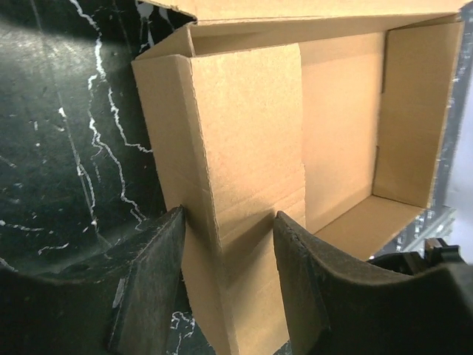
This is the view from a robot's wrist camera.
- Should the hand be moved left or right to match up with the box @ (273, 143)?
- right
- How far is the lid @ (209, 11) beyond where the jaws currently end, along the gripper axis? Measure in centimeters.
- 2.9 cm
- Estimate the left/right move needed to align the gripper with the lid @ (209, 11). Measure in centimeters.
- 0.6 cm to the left
- Give me the depth of the box @ (273, 143). Measure in centimeters.
- 13.3 cm
